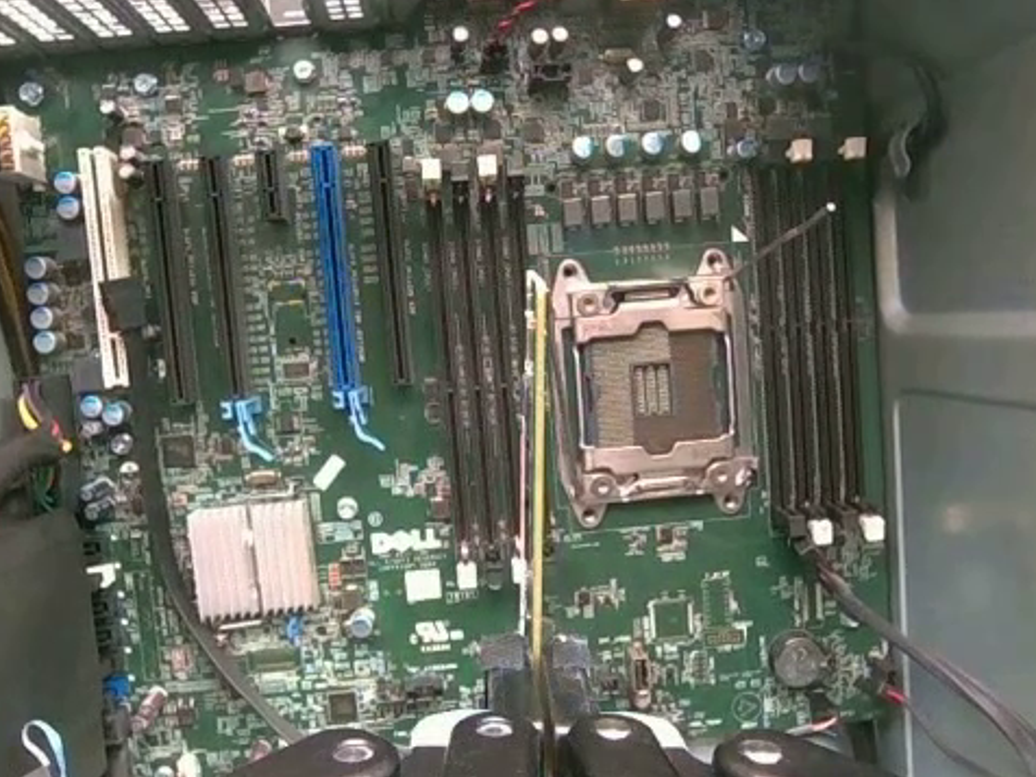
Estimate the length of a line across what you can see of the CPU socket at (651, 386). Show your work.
True size ≈ 8.4 cm
Endpoints: (643, 280), (660, 497)
Size in the image = √((660 − 643)² + (497 − 280)²) = 218 px
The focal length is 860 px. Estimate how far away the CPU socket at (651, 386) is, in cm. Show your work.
Distance = focal length × true size ÷ size in the image = 860 × 8.4 ÷ 218 = 33.1 cm
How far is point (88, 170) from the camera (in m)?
0.305
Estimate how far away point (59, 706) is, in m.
0.276
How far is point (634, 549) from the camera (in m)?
0.340
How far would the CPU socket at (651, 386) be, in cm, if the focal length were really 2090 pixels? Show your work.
Distance = focal length × true size ÷ size in the image = 2090 × 8.4 ÷ 218 = 80.5 cm
